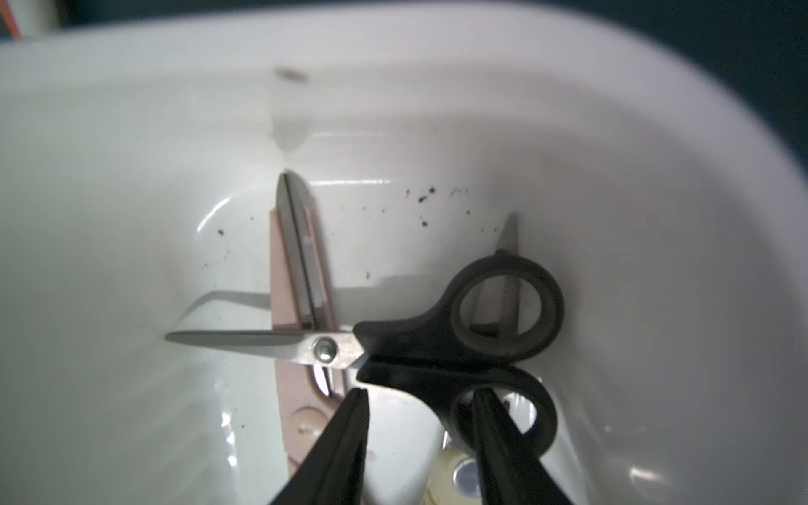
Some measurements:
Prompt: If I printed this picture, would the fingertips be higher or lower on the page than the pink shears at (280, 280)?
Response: lower

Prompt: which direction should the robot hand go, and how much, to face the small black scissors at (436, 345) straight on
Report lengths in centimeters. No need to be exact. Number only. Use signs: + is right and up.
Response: [+0, +3]

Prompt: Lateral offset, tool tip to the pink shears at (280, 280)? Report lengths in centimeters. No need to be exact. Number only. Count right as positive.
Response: -5

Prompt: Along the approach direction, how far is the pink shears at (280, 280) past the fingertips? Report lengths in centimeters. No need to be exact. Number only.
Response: 2

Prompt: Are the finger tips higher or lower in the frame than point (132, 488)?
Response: higher

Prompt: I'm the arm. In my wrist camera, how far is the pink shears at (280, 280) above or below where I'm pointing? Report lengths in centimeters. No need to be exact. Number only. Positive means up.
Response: +4

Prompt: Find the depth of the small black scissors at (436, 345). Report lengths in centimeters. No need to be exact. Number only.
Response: 8

